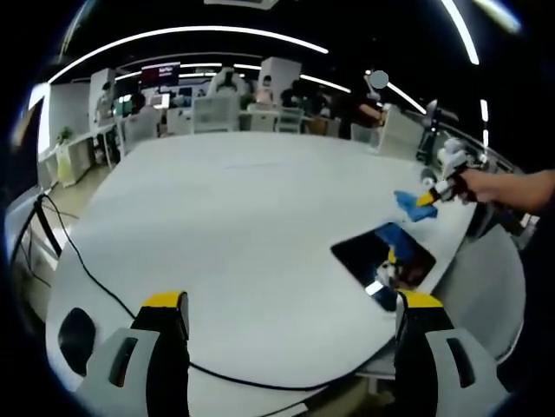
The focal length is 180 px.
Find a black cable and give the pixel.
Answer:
[107, 291]

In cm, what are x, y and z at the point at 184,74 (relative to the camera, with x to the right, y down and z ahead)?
(-173.7, -233.6, 210.9)

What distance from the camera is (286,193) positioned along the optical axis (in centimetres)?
47.0

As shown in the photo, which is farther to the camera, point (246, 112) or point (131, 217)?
point (246, 112)

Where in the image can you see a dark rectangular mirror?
(381, 258)

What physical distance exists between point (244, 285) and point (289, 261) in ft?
0.263

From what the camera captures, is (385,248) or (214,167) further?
(214,167)

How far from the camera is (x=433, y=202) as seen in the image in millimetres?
330

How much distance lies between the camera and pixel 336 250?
1.020 feet

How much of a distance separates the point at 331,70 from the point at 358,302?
4.380 meters

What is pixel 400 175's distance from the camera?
87.8 centimetres

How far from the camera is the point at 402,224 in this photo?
1.407 ft

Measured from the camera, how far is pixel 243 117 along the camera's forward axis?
2.888 meters

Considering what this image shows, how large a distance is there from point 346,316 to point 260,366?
0.419 feet

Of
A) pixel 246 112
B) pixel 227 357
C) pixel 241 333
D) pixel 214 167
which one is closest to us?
pixel 227 357

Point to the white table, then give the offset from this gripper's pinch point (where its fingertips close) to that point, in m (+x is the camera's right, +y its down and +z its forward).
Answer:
(234,227), offset (-0.093, -0.022, 0.207)

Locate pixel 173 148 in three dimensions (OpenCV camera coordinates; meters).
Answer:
(-0.540, -0.303, 0.720)

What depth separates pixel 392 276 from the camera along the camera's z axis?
268 mm

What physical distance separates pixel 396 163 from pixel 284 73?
3.072 metres

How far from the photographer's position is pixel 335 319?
0.204 meters
